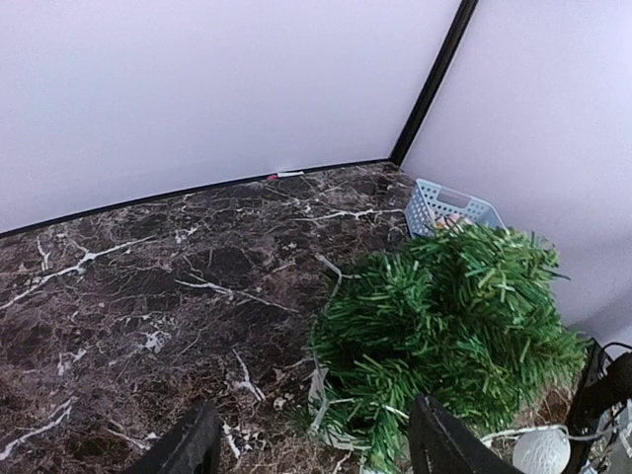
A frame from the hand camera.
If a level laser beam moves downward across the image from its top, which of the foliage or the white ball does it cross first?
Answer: The foliage.
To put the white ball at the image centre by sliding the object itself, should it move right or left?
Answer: Left.
